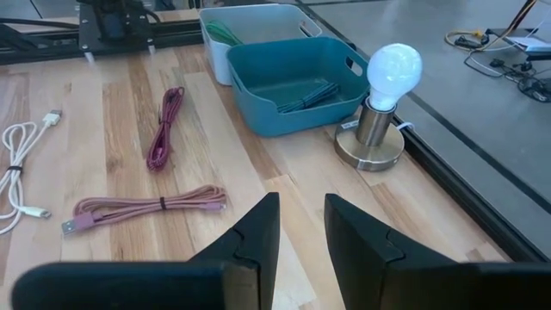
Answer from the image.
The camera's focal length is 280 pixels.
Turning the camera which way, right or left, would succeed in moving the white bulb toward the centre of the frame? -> right
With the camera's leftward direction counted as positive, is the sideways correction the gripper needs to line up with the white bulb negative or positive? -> negative
